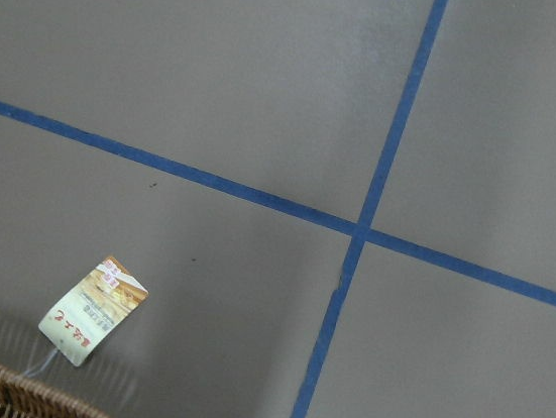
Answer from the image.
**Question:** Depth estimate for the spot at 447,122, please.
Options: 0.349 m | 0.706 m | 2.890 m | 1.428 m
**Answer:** 0.349 m

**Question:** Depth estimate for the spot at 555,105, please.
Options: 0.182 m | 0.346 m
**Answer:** 0.346 m

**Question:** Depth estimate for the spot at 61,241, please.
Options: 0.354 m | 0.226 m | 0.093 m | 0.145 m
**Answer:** 0.354 m

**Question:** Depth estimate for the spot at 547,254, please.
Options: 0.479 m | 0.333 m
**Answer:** 0.333 m

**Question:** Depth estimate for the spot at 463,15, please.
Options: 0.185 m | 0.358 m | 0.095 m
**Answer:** 0.358 m

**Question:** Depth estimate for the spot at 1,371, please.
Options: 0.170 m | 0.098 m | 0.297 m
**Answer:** 0.297 m

